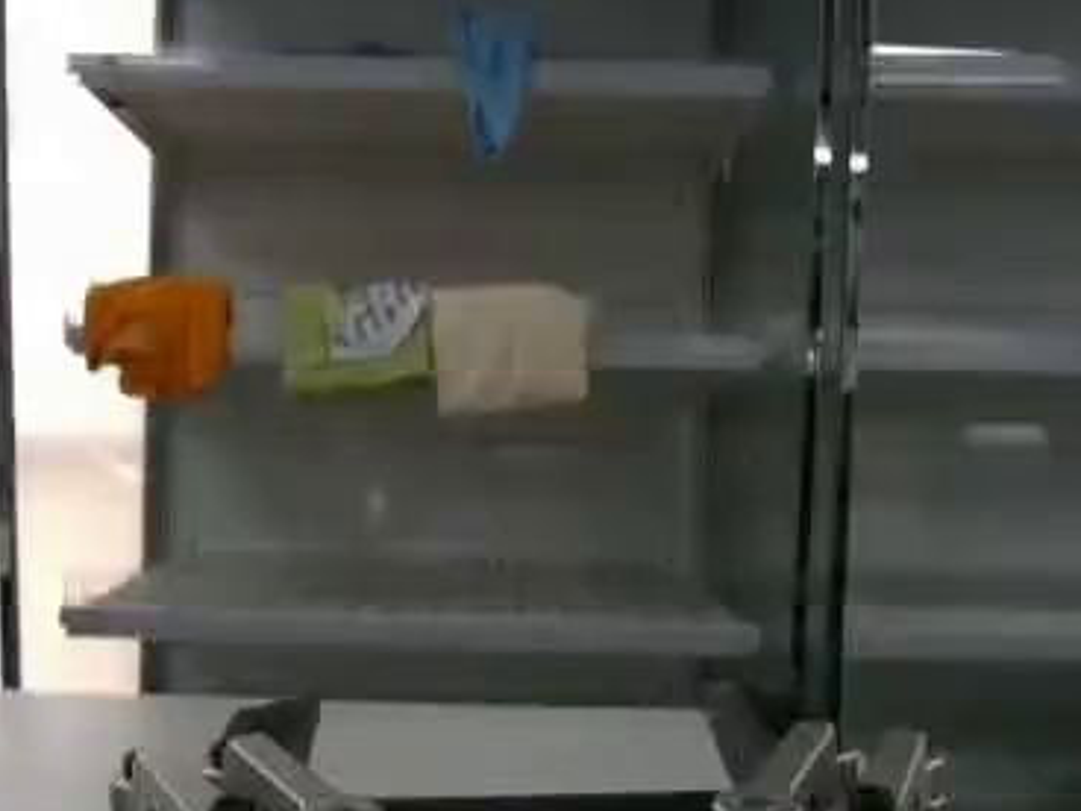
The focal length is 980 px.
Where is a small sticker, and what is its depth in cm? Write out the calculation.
Position in the image: (383, 307)
Opposite edges: (333, 321), (418, 321)
Size in pixels = 418 - 333 = 85 px
Physical size ≈ 10.7 cm
Distance = focal length × physical size / size in pixels = 980 × 10.7 / 85 = 123.4 cm
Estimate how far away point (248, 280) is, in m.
1.597
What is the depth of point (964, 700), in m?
1.538
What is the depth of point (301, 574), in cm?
146.7
